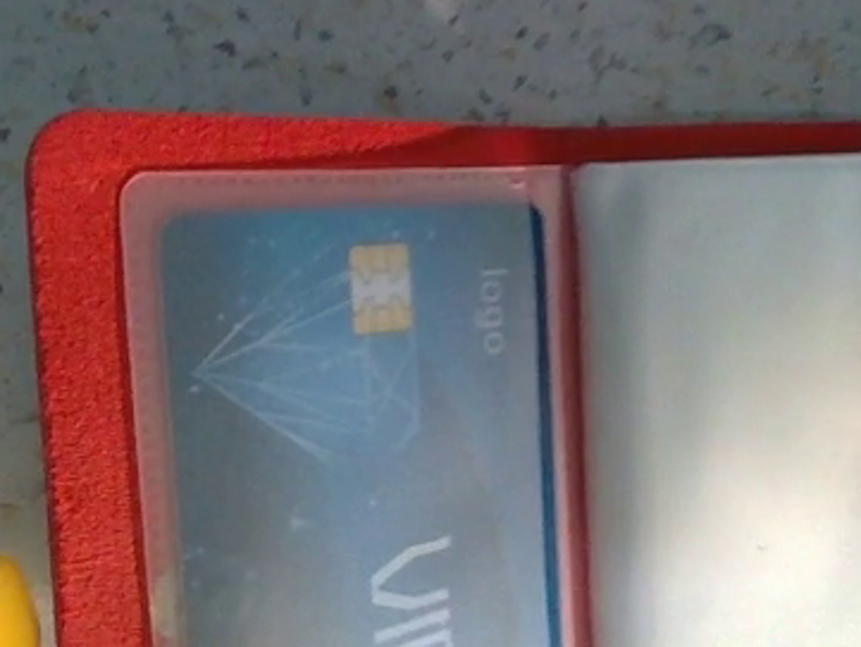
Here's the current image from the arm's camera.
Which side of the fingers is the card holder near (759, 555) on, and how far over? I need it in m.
I'd say 0.042 m to the right.
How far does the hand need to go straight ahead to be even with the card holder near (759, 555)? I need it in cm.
The card holder near (759, 555) is 4.3 cm ahead.
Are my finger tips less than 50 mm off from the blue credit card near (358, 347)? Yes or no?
Yes.
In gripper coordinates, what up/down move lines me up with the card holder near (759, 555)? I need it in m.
You'd move 0.032 m down.
